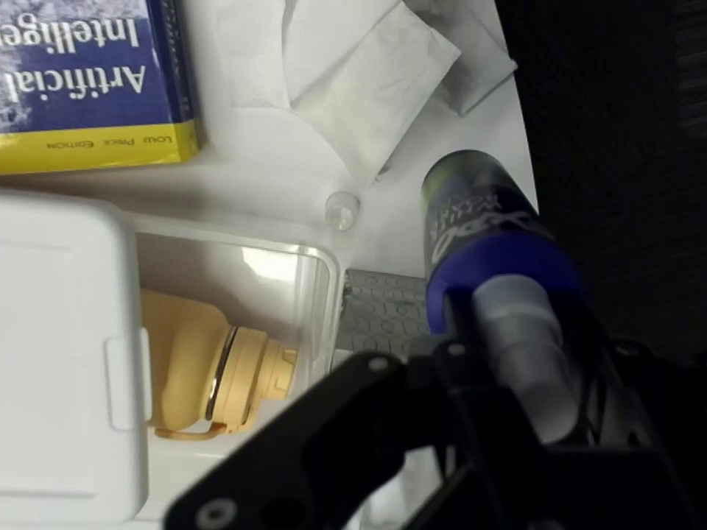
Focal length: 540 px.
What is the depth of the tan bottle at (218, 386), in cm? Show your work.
Actual size ≈ 8.9 cm
Edge pixels: (218, 310), (218, 433)
Apparent size = 433 − 310 = 123 px
Depth = focal length × actual size ÷ apparent size = 540 × 8.9 ÷ 123 = 39.1 cm
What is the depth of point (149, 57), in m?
0.319
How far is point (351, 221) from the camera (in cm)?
41.1
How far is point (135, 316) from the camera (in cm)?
29.2
